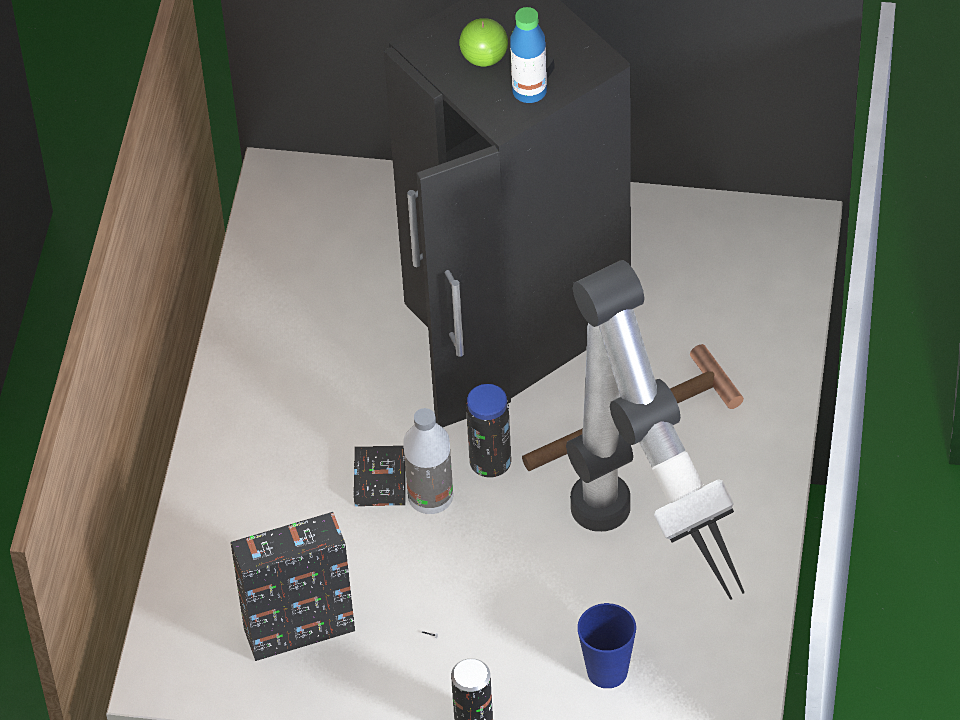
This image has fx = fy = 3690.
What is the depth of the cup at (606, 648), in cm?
525.3
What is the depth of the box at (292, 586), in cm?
502.9
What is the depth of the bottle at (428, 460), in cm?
516.6
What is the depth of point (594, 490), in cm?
520.8
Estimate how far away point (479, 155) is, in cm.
495.9
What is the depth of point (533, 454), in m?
5.316
